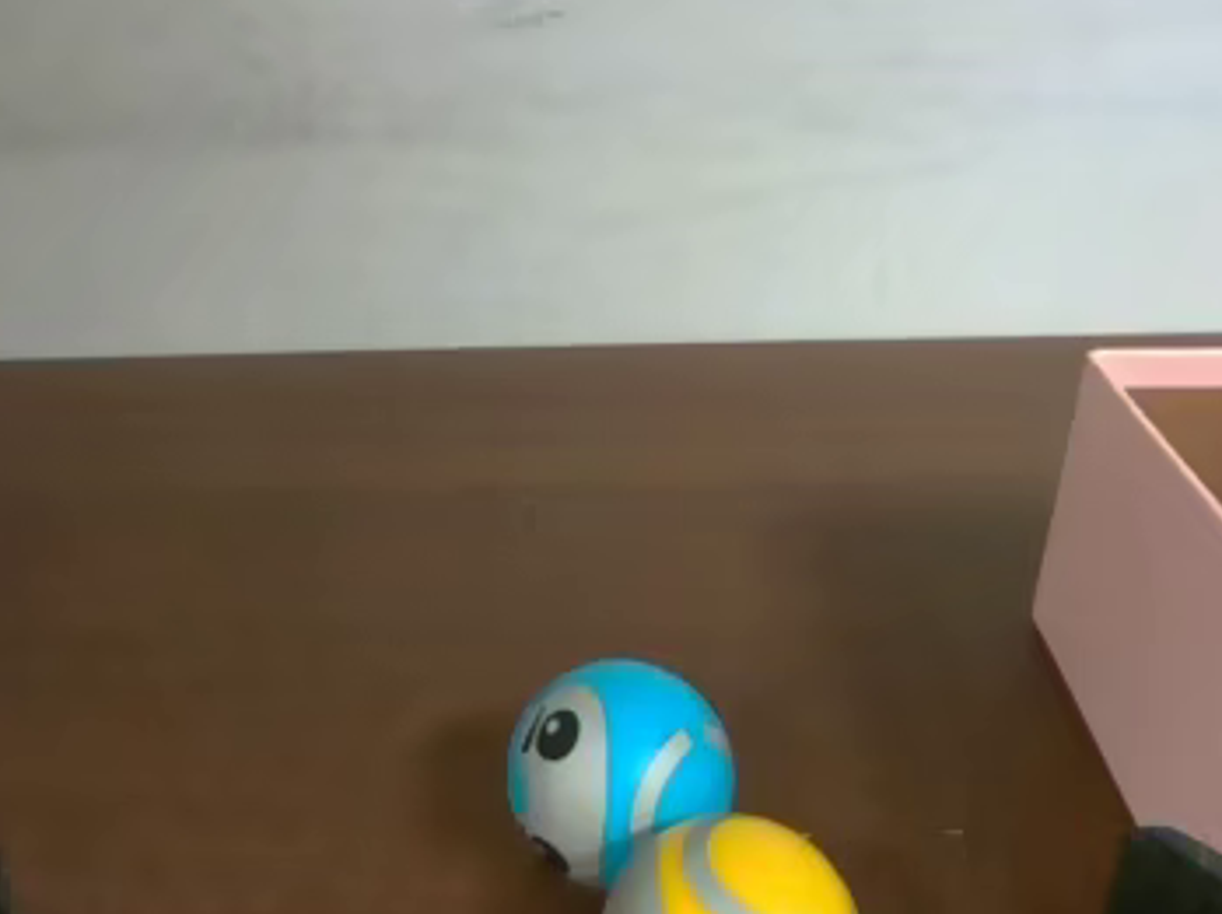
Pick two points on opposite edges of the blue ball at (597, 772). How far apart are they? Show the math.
Physical size ≈ 5.6 cm
Endpoints: (520, 819), (709, 705)
Apparent size = √((709 - 520)² + (819 - 705)²) = 221 px
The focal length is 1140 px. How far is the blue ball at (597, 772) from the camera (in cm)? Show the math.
Distance = focal length · physical size / apparent size = 1140 · 5.6 / 221 = 28.9 cm
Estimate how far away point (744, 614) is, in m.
0.41
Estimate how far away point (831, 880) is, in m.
0.25
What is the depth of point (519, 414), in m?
0.56
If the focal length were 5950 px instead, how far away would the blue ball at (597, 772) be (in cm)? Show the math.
Distance = focal length · physical size / apparent size = 5950 · 5.6 / 221 = 150.8 cm
